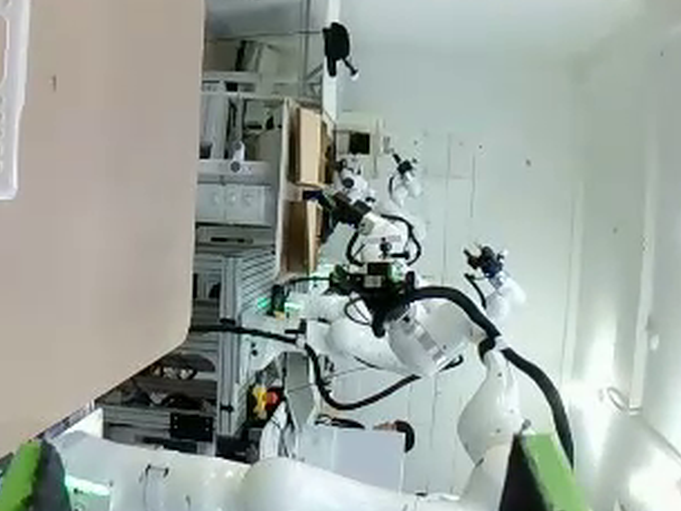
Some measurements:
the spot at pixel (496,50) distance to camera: 4.61 meters
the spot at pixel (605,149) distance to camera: 4.32 meters
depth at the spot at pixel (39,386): 0.75 meters
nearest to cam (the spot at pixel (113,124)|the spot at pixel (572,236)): The spot at pixel (113,124)
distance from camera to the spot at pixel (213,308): 2.43 meters
